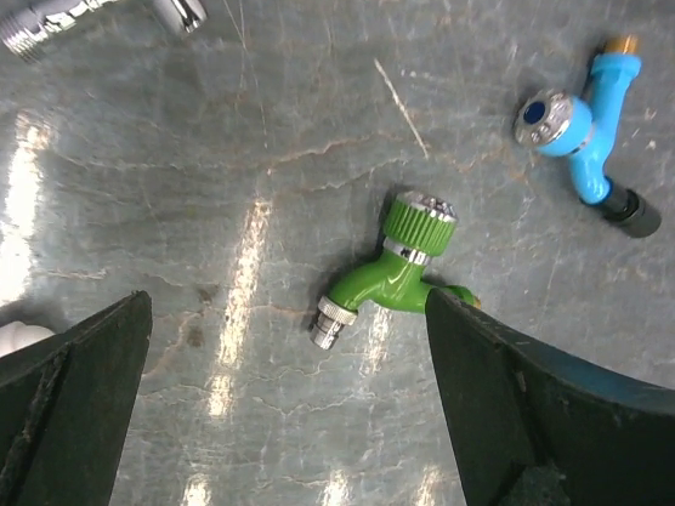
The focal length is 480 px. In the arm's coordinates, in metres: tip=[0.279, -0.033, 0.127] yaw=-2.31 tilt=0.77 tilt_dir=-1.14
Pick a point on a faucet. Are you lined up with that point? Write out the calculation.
Faucet: at (560, 124)
Spot straight below the gripper: (214, 237)
Offset right in the picture: about 0.200 m
Offset up in the picture: about 0.060 m
Picture right, in the arm's axes = (cos(yaw), sin(yaw)) = (cos(-2.31), sin(-2.31)) = (-0.674, -0.739)
Picture up, in the arm's axes = (-sin(yaw), cos(yaw)) = (0.739, -0.674)
Move = offset right * picture right + offset up * picture up = 0.200 * (-0.674, -0.739) + 0.060 * (0.739, -0.674) = (-0.090, -0.188) m
New position = tip + move = (0.279, -0.033) + (-0.090, -0.188) = (0.189, -0.221) m
Distance to move = sqrt((-0.090)^2 + (-0.188)^2) = 0.208 m
Lined up (within 0.02 m)? 0.208 >= 0.02, so no
